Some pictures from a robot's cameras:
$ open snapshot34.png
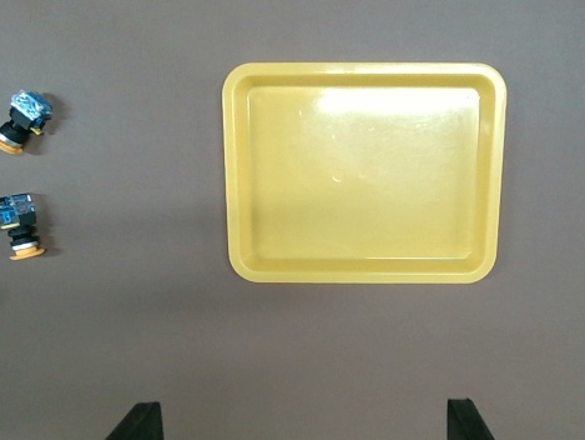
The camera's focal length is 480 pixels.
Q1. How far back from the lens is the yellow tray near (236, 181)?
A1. It's about 23.5 in away.

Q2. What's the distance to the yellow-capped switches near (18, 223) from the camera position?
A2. The camera is 24.6 in from the yellow-capped switches near (18, 223).

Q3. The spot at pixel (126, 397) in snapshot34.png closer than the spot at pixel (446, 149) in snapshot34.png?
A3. Nope.

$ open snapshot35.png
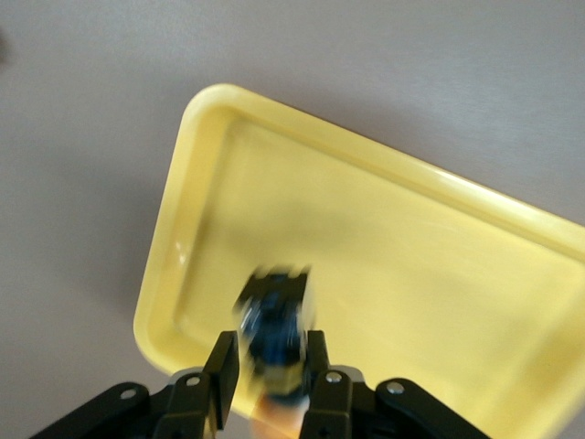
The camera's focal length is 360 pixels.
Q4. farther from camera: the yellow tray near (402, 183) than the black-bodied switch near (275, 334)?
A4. Yep.

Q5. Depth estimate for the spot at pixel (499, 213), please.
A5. Close to 8.8 in.

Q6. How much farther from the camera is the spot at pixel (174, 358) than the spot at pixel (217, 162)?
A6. The spot at pixel (174, 358) is farther by 1.8 in.

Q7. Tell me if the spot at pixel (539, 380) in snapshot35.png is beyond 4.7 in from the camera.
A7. Yep.

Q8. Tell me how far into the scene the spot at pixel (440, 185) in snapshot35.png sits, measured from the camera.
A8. 9.0 in or so.

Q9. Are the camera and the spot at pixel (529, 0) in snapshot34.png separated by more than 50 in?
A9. Nope.

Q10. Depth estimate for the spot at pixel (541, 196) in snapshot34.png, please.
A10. Around 22.7 in.

